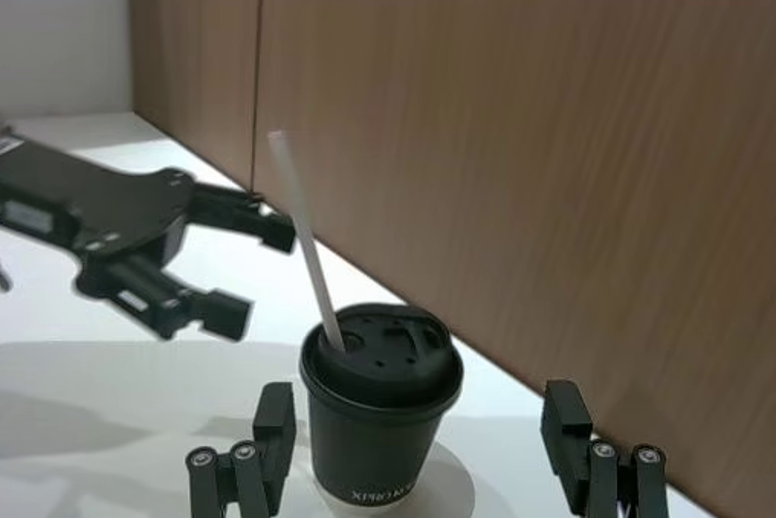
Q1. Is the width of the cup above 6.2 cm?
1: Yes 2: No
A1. 1

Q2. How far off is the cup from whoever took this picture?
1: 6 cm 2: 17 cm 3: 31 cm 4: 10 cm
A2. 3

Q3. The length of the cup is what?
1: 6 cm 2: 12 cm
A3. 2

